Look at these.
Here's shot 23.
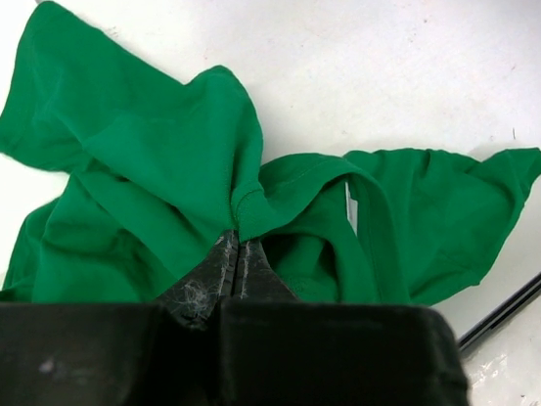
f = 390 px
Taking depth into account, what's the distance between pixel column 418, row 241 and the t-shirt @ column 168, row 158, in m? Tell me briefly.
Roughly 0.197m in a straight line.
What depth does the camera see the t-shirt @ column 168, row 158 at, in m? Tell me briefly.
Roughly 0.254m.
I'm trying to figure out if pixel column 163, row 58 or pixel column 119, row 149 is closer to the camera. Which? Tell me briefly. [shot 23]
Pixel column 119, row 149 is closer to the camera.
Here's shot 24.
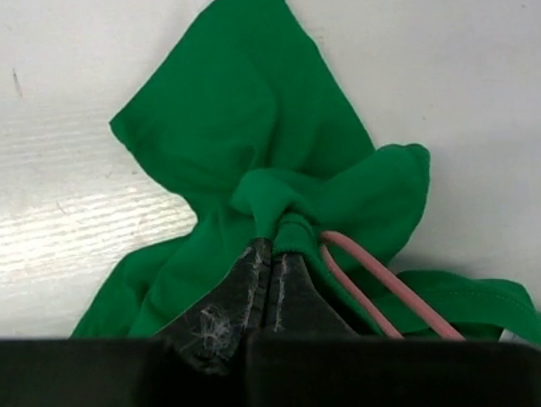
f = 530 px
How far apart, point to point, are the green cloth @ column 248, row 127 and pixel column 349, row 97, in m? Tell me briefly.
About 0.072m apart.
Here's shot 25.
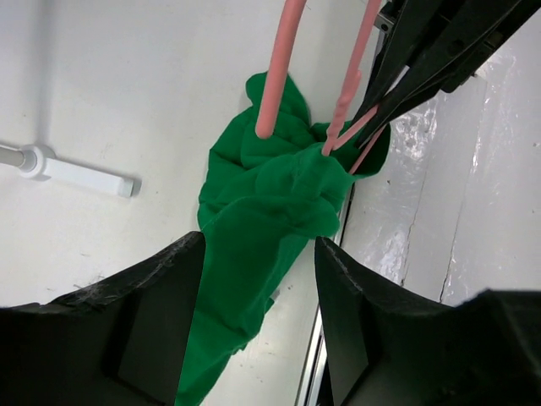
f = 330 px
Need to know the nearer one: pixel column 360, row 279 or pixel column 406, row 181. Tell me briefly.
Looks like pixel column 360, row 279.
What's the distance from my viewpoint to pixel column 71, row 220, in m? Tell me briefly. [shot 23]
Close to 0.270m.
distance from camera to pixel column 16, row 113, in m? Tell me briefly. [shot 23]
Pixel column 16, row 113 sits about 0.291m away.
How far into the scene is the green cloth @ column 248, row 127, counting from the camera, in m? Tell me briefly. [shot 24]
Estimated at 0.296m.
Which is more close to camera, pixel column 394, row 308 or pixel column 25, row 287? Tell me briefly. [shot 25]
Pixel column 394, row 308 is in front.
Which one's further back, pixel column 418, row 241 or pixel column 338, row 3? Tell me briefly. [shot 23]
That's pixel column 338, row 3.
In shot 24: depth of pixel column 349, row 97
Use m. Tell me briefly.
Its depth is about 0.325m.
